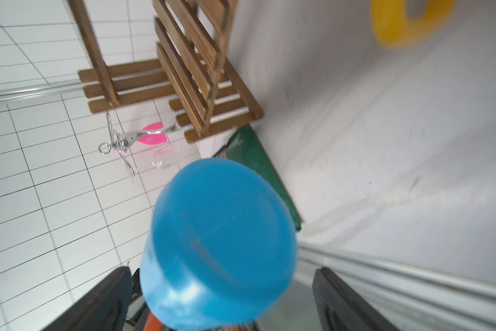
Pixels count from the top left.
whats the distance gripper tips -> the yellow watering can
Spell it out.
One hundred seventy-five millimetres

